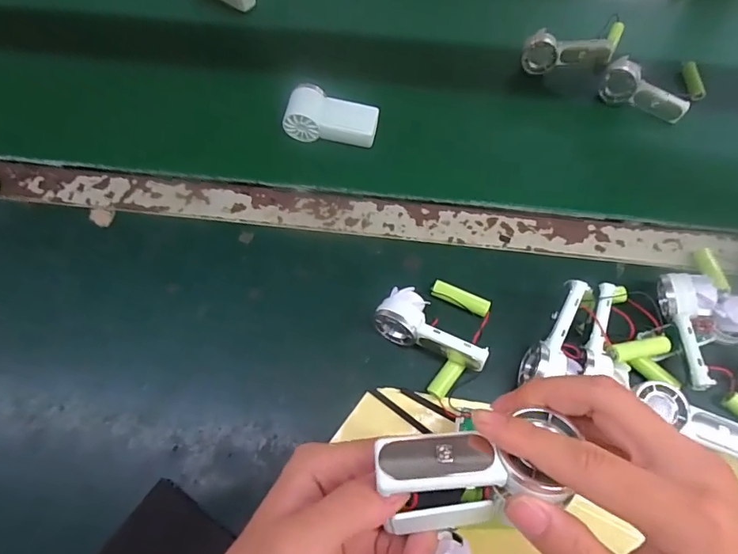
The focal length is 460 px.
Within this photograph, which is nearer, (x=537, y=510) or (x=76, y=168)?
(x=537, y=510)

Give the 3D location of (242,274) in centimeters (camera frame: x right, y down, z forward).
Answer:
(-11.5, -0.3, 42.1)

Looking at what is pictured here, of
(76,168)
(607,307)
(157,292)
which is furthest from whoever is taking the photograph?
(76,168)

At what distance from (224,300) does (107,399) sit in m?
0.119

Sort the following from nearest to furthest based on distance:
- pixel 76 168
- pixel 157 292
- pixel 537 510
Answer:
1. pixel 537 510
2. pixel 157 292
3. pixel 76 168

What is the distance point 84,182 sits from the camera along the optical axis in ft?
1.522

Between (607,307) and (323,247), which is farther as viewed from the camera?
(323,247)

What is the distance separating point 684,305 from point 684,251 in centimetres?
8.6

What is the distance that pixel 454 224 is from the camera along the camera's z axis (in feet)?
1.439

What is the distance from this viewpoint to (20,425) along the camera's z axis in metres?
0.366

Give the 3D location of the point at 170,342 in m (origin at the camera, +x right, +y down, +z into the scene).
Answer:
(-0.168, 0.055, 0.394)

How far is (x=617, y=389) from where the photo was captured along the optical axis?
205 mm

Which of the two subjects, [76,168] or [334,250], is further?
[76,168]

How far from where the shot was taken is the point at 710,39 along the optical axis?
1.946 feet

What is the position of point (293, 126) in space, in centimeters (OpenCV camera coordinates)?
(-7.7, -15.4, 47.3)

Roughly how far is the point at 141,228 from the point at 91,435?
0.187 meters

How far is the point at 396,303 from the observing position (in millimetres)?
370

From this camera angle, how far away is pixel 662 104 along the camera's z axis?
1.575ft

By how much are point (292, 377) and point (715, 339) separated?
34.6 centimetres

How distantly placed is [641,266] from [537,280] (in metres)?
0.097

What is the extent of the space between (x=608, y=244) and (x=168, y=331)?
1.321 ft

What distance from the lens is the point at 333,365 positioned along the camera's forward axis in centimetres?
38.6

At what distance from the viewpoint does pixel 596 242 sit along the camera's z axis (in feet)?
1.403
